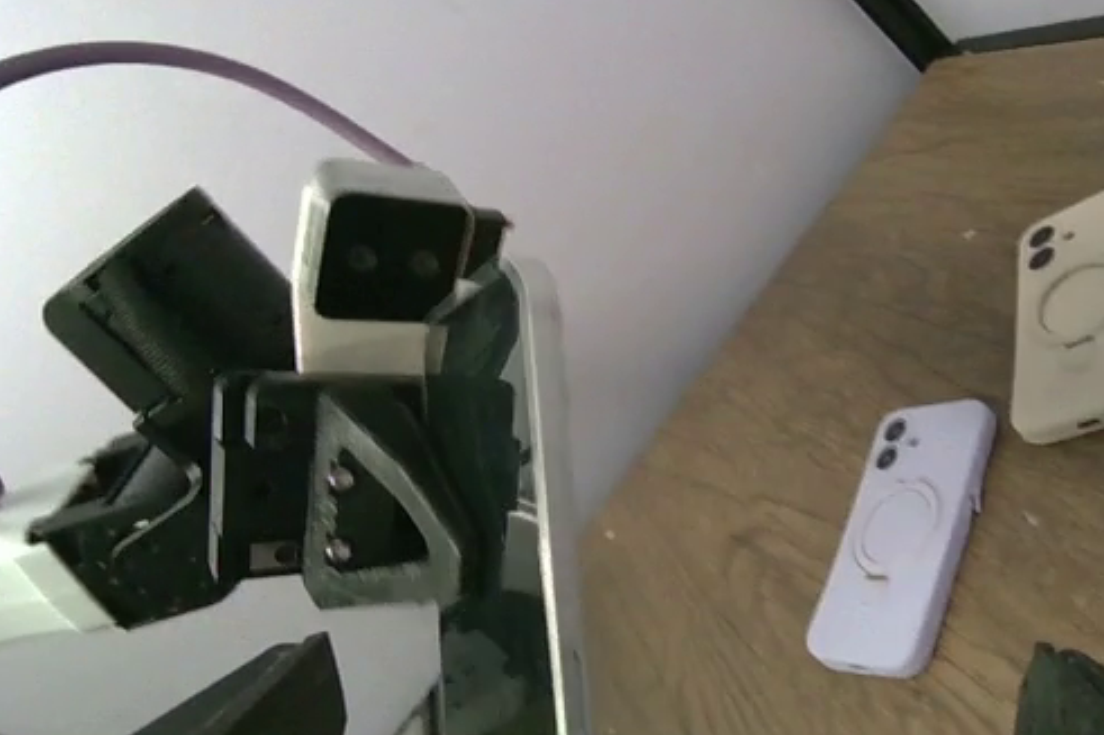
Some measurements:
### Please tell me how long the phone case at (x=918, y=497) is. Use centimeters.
~15.2cm.

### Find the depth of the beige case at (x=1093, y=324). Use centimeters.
~43.1cm.

